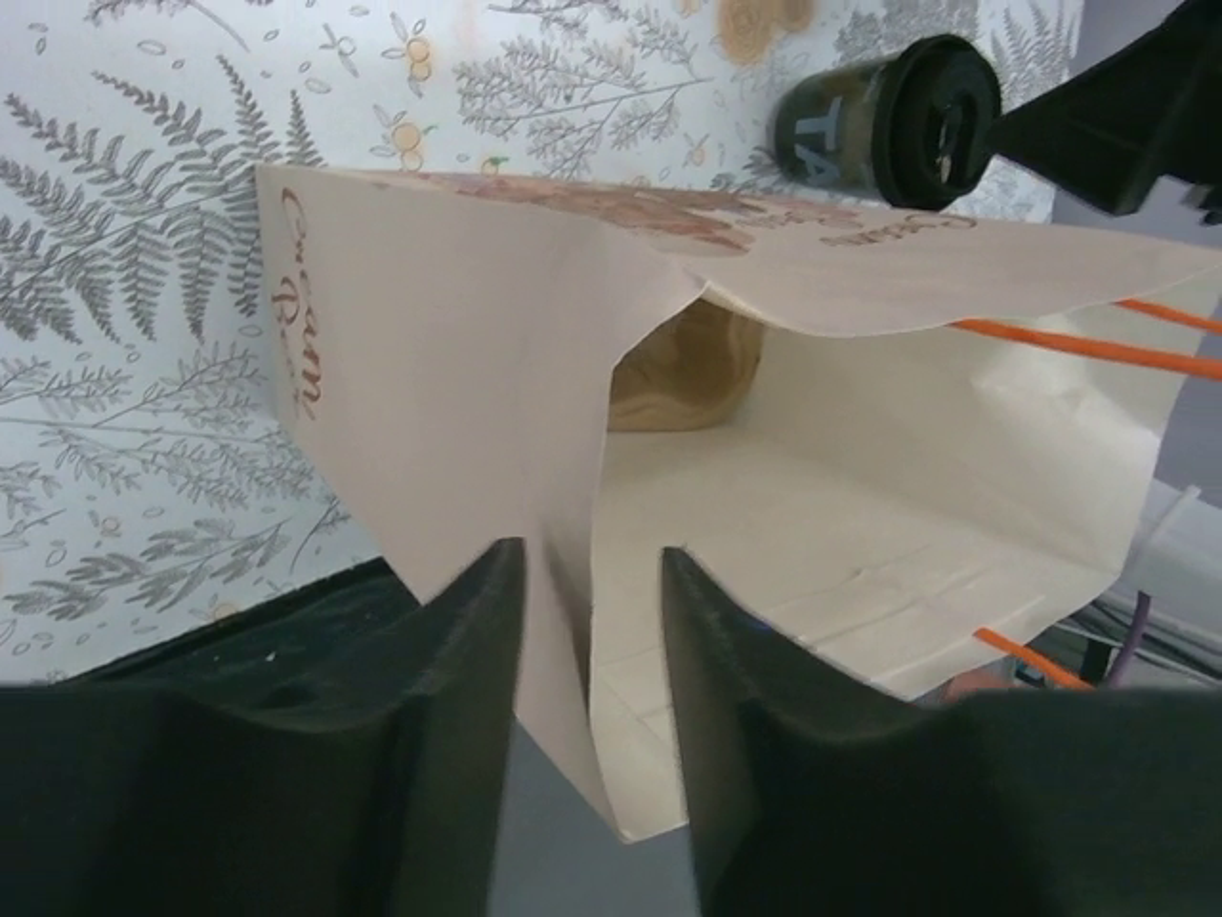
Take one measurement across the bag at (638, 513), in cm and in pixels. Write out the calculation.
Physical size: about 27.4 cm
Endpoints: (337, 490), (1125, 551)
Size in the image = sqrt((1125 - 337)^2 + (551 - 490)^2) = 790 px
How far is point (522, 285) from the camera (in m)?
0.134
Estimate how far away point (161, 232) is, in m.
0.293
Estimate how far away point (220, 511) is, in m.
0.340
